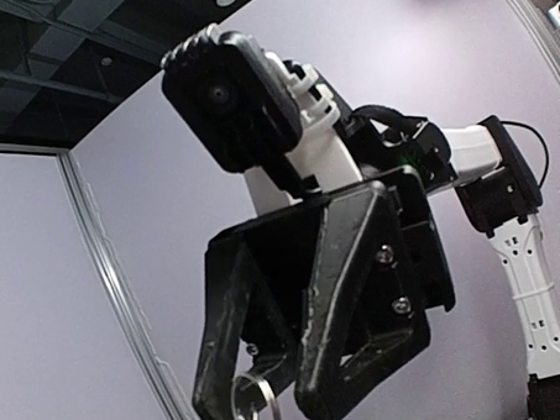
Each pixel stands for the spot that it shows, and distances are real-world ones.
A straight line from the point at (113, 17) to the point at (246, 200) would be two hundred forty-five centimetres long.
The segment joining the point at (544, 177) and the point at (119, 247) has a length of ninety centimetres.
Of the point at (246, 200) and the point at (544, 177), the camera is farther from the point at (246, 200).
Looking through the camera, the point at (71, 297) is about eighty-two centimetres away.
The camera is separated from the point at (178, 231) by eighty-seven centimetres.
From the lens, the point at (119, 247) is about ninety-three centimetres away.
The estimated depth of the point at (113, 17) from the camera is two hundred fifty-four centimetres.
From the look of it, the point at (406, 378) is seventy centimetres from the camera.
